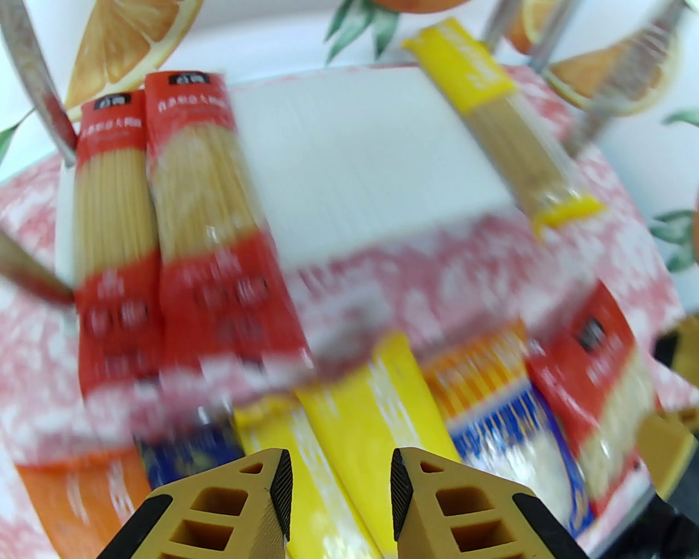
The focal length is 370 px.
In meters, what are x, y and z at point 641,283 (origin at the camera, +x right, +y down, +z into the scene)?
(0.430, 0.002, 0.383)

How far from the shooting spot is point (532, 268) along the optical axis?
361 millimetres

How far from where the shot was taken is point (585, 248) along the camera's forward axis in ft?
1.262

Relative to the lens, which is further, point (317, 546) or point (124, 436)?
point (124, 436)

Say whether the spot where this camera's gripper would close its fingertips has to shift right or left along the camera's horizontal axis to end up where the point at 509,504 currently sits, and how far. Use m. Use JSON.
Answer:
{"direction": "right", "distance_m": 0.040}

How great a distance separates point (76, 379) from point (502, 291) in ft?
1.381

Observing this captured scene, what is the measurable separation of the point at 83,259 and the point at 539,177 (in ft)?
1.221

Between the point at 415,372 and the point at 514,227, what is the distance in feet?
0.768

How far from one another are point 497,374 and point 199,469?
9.15 inches

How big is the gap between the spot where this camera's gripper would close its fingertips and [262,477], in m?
0.022

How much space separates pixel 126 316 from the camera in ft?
0.636

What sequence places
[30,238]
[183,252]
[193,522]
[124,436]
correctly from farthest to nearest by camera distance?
[30,238], [124,436], [183,252], [193,522]

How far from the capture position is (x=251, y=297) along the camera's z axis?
0.209 meters

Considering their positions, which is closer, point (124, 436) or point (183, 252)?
point (183, 252)

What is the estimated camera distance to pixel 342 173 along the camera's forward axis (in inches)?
11.53

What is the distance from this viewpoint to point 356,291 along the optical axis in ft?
1.071

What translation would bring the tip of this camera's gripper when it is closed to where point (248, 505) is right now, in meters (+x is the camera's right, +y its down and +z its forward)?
(-0.013, 0.000, -0.029)

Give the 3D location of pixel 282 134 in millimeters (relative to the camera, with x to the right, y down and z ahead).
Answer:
(-50, -128, 302)

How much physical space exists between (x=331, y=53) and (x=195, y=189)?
34.6 cm

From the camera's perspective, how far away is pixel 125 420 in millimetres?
257

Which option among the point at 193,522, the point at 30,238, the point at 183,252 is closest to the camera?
the point at 193,522

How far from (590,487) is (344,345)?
0.293 metres

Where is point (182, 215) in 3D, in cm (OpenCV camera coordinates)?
(-10.3, -4.3, 22.4)

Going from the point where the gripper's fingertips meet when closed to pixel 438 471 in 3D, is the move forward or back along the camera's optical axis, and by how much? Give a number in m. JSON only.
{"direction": "back", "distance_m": 0.017}

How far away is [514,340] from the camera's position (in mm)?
281

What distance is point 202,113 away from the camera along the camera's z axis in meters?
0.259

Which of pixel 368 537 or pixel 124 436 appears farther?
pixel 124 436
